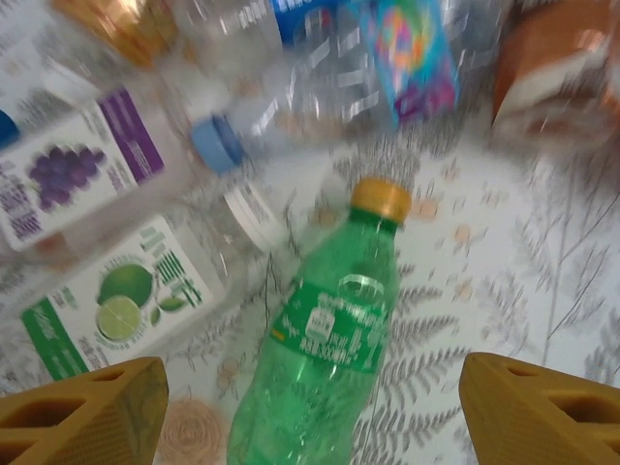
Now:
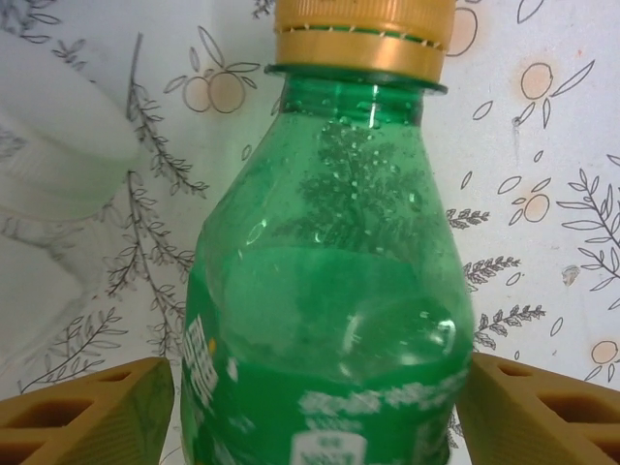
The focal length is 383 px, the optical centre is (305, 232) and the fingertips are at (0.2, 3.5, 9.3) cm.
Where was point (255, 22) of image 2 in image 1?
[345, 192]
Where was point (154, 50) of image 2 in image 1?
[300, 197]
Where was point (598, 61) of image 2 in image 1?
[489, 228]
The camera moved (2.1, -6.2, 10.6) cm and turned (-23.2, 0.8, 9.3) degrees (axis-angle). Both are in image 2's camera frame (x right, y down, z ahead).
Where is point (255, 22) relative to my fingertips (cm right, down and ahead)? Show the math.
In image 1: (345, 192)
Lens distortion: small
With the camera's turn undone = (345, 192) rotated by (23.2, -0.8, -9.3) degrees = (323, 12)
Parallax in x = 323 - 255 = 68 px
Pixels from centre = 323 - 305 = 18 px
Depth = (focal length * move right - pixels from centre * move ahead) / parallax = (383 * 2.1 - 18 * 10.6) / 68 = (804.3 - 190.8) / 68 = 613.5 / 68 = 9.0 cm
Right of the camera = (x - centre x) * depth / focal length = (255 - 305) * 9.0 / 383 = -1.2 cm
Down from the camera = (y - centre y) * depth / focal length = (22 - 232) * 9.0 / 383 = -4.9 cm
From the fingertips = (right, down, depth) - fingertips = (-1.2, -4.9, 9.0) - (0.2, 3.5, 9.3) = (-1.4, -8.4, -0.3) cm
Is that point where the fingertips would close? no
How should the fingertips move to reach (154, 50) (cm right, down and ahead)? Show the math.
In image 1: (300, 197)
Lens distortion: small
With the camera's turn undone = (300, 197) rotated by (23.2, -0.8, -9.3) degrees = (273, 27)
Parallax in x = 273 - 154 = 119 px
Pixels from centre = 273 - 305 = -32 px
Depth = (focal length * move right - pixels from centre * move ahead) / parallax = (383 * 2.1 - (-32) * 10.6) / 119 = (804.3 - (-339.2)) / 119 = 1143.5 / 119 = 9.6 cm
Right of the camera = (x - centre x) * depth / focal length = (154 - 305) * 9.6 / 383 = -3.8 cm
Down from the camera = (y - centre y) * depth / focal length = (50 - 232) * 9.6 / 383 = -4.6 cm
From the fingertips = (right, down, depth) - fingertips = (-3.8, -4.6, 9.6) - (0.2, 3.5, 9.3) = (-4.0, -8.1, 0.3) cm
Is that point where the fingertips would close? no
